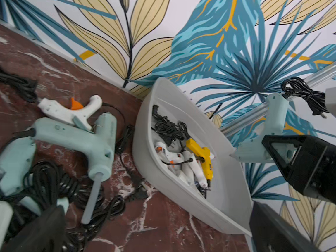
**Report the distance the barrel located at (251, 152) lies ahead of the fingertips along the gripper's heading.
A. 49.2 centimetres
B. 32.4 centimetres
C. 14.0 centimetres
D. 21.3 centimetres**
D.

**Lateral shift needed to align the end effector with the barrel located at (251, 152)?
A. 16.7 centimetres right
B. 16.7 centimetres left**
A.

